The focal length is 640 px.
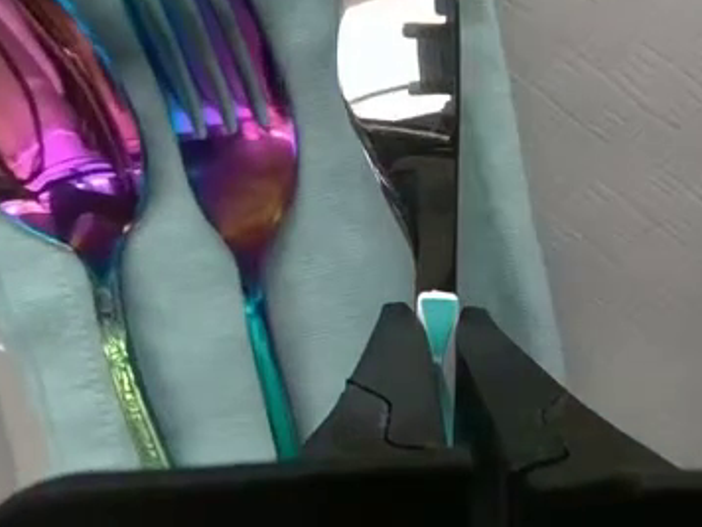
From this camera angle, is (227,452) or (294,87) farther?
(227,452)

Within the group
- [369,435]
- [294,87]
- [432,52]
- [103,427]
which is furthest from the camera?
[103,427]

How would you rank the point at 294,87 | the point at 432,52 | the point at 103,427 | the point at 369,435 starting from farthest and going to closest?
the point at 103,427, the point at 294,87, the point at 432,52, the point at 369,435

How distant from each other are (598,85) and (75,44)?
9.6cm

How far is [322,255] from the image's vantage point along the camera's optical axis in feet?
0.436

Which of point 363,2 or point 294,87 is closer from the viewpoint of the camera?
point 363,2

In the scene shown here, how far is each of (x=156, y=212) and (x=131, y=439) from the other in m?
0.050

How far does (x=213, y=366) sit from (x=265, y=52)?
0.225 ft

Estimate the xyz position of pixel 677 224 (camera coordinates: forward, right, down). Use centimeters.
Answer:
(11.6, 6.2, -0.7)

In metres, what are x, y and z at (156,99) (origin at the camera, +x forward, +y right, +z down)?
(0.129, -0.038, -0.033)

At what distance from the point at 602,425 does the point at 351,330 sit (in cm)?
7.5

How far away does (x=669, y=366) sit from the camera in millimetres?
123

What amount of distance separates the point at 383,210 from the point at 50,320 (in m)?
0.073

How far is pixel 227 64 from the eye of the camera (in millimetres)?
122

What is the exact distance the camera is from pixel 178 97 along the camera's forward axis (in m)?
0.125

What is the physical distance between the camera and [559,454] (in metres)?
0.060

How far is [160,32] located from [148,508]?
107 mm

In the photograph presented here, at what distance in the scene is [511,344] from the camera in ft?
0.293

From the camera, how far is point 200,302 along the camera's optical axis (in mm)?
142

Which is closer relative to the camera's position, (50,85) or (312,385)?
(50,85)

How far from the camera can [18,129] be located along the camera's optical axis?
121 millimetres

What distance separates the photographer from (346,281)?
0.133 meters

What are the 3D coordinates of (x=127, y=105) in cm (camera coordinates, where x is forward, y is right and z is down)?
(12.6, -4.3, -3.1)
